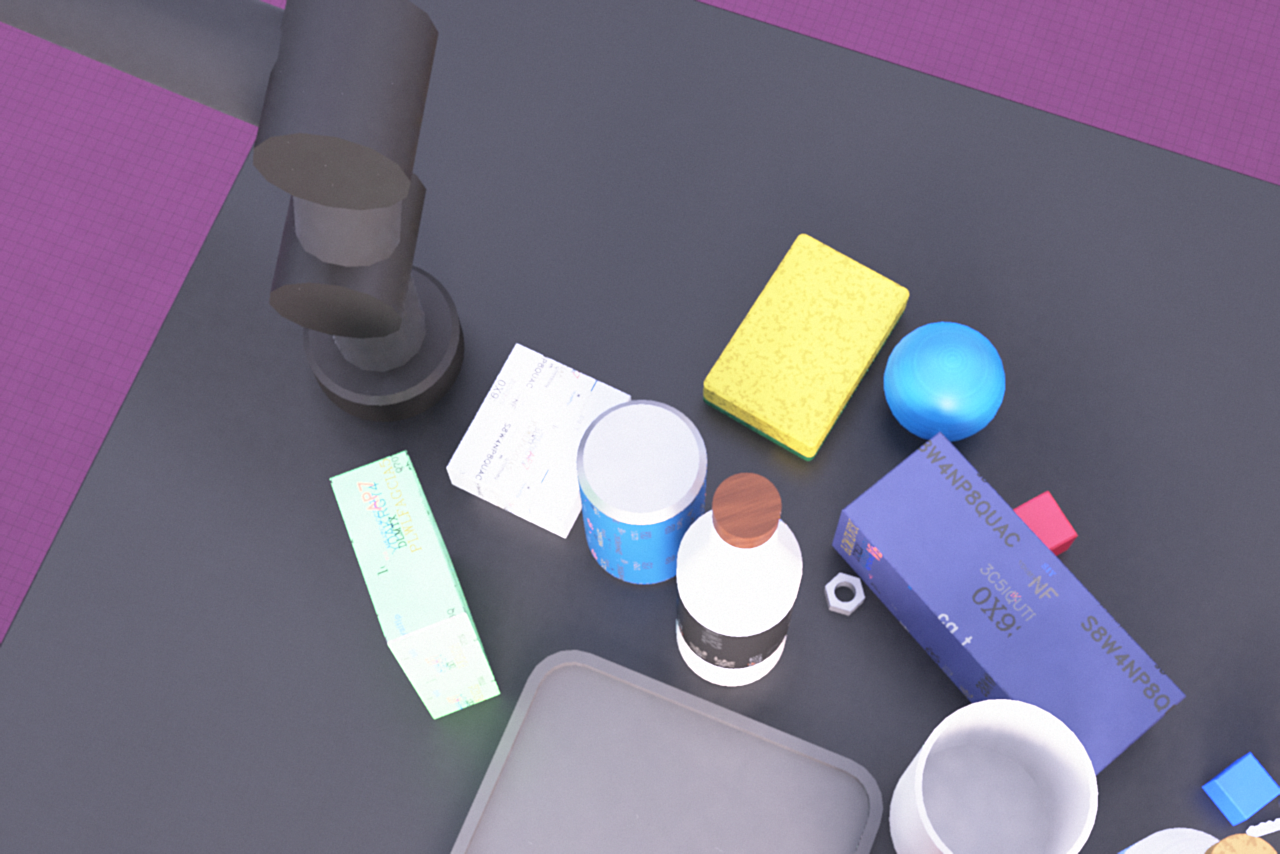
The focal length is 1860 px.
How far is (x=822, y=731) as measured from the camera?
1.004 metres

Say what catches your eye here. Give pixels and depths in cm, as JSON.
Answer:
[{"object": "nut", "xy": [849, 583], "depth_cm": 102.4}]

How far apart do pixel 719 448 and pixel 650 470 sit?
0.139 metres

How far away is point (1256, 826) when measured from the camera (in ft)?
3.215

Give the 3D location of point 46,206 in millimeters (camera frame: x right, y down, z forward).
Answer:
(-644, -239, 2016)

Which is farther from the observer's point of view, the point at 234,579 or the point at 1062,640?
the point at 234,579

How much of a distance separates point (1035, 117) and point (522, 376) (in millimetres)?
356

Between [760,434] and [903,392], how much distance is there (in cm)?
9.1

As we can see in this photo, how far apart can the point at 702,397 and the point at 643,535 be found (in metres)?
0.153

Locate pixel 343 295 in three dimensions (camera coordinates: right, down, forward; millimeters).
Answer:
(-146, -65, 915)

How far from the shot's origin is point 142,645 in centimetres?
102.6

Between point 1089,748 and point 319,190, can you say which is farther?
point 1089,748

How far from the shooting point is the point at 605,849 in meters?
0.981

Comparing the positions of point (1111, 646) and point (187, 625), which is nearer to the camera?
point (1111, 646)

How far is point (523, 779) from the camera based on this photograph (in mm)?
995

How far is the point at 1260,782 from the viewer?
966 millimetres

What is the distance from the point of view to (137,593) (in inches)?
40.81

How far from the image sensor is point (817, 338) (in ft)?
3.455
